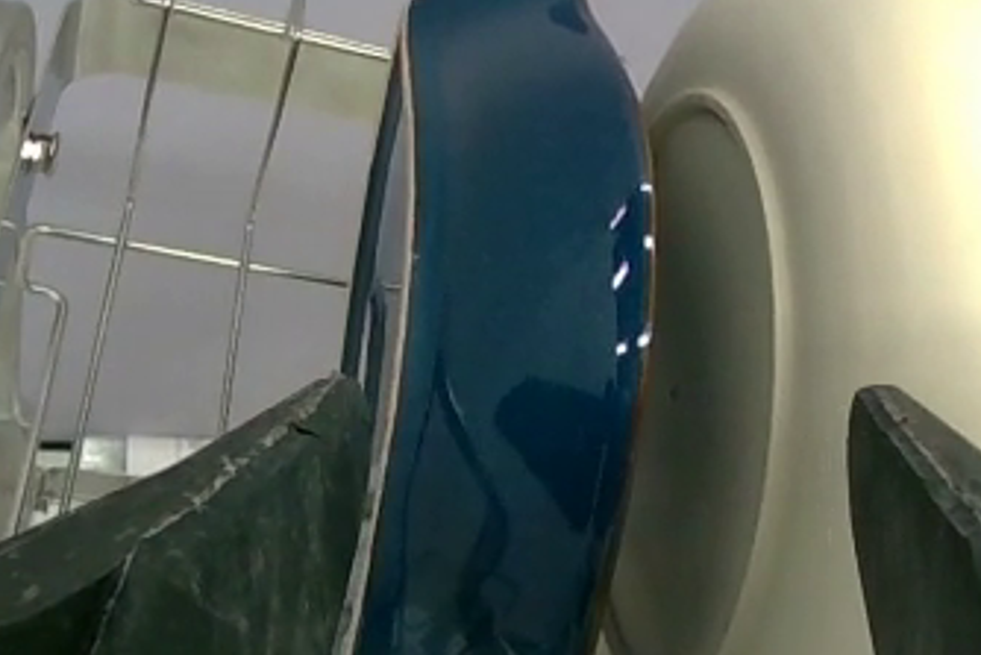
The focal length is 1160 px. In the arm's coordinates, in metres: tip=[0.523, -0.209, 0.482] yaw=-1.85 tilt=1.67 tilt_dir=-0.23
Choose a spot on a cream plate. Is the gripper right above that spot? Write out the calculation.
Cream plate: pixel (864, 163)
Going straight down, the gripper lands at: (519, 525)
Offset right in the image ≈ 0.028 m
Offset up in the image ≈ 0.037 m
Image right, in the arm's axes = (cos(yaw), sin(yaw)) = (cos(-1.85), sin(-1.85)) = (-0.276, -0.961)
Image up, in the arm's axes = (-sin(yaw), cos(yaw)) = (0.961, -0.276)
Move = offset right × image right + offset up × image up = 0.028 × (-0.276, -0.961) + 0.037 × (0.961, -0.276) = (0.028, -0.037) m
Target = tip + move = (0.523, -0.209) + (0.028, -0.037) = (0.551, -0.246) m
Distance to move = √(0.028² + (-0.037)²) = 0.046 m
Lined up (within 0.02 m)? 0.046 ≥ 0.02, so no
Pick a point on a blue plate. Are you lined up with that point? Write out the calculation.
Blue plate: pixel (500, 309)
Going straight down, the gripper lands at: (519, 525)
Offset right in the image ≈ -0.012 m
Offset up in the image ≈ 0.026 m
Image right, in the arm's axes = (cos(yaw), sin(yaw)) = (cos(-1.85), sin(-1.85)) = (-0.276, -0.961)
Image up, in the arm's axes = (-sin(yaw), cos(yaw)) = (0.961, -0.276)
Move = offset right × image right + offset up × image up = -0.012 × (-0.276, -0.961) + 0.026 × (0.961, -0.276) = (0.028, 0.004) m
Target = tip + move = (0.523, -0.209) + (0.028, 0.004) = (0.551, -0.205) m
Distance to move = √(0.028² + 0.004²) = 0.028 m
Lined up (within 0.02 m)? 0.028 ≥ 0.02, so no
